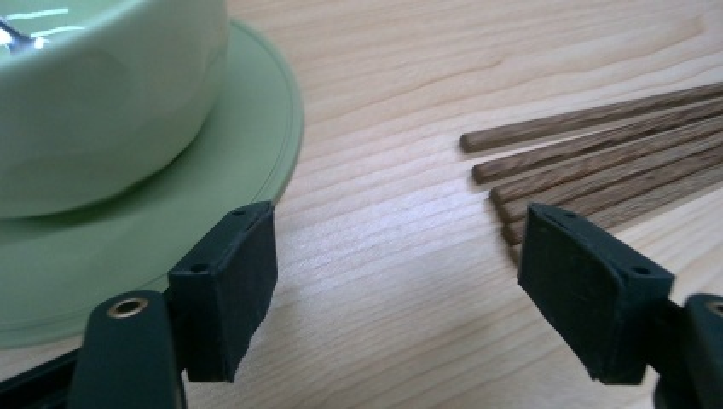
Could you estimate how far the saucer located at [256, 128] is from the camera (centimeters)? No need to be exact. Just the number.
14
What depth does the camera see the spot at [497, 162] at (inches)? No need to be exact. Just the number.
5
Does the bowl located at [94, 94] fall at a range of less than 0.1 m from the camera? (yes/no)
yes
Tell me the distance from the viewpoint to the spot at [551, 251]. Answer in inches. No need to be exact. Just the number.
3
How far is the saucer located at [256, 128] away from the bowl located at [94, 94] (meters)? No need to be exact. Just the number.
0.07
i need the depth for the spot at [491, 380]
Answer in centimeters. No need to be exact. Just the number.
10
